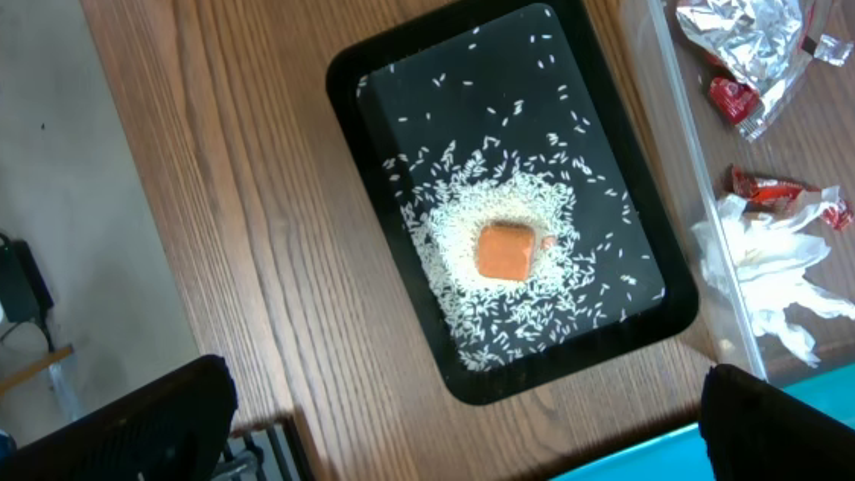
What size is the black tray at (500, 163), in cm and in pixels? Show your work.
Actual span: about 29.0 cm
Edges: (439, 9), (582, 367)
Span in pixels = sqrt((582 - 439)^2 + (367 - 9)^2) = 386 px
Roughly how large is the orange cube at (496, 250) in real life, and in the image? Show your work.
Actual span: about 3.9 cm
Edges: (477, 249), (532, 254)
Span in pixels = sqrt((532 - 477)^2 + (254 - 249)^2) = 55 px
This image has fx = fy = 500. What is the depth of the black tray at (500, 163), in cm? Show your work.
Distance = focal length * actual span / span in pixels = 500 * 29.0 / 386 = 37.6 cm
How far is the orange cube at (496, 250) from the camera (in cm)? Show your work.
Distance = focal length * actual span / span in pixels = 500 * 3.9 / 55 = 35.5 cm
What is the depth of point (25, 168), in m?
1.29
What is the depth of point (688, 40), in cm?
36.0
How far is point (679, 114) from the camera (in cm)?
27.9
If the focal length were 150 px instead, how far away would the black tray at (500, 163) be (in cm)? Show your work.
Distance = focal length * actual span / span in pixels = 150 * 29.0 / 386 = 11.3 cm
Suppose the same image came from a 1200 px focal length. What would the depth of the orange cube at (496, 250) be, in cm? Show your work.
Distance = focal length * actual span / span in pixels = 1200 * 3.9 / 55 = 85.1 cm
